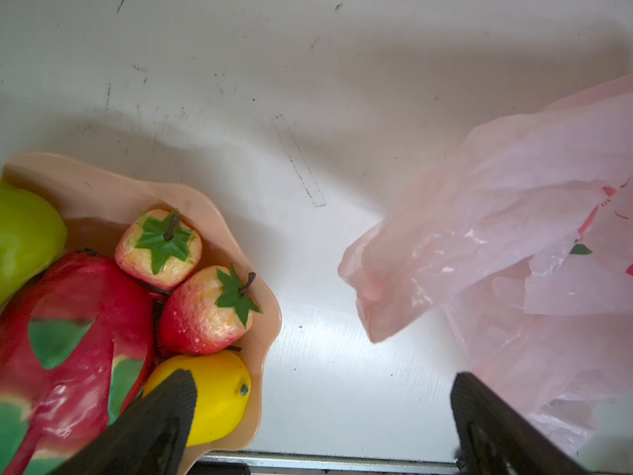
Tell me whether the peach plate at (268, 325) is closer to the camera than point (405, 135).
yep

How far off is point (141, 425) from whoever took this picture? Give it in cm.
7.1

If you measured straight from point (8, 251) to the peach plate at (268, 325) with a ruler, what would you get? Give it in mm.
156

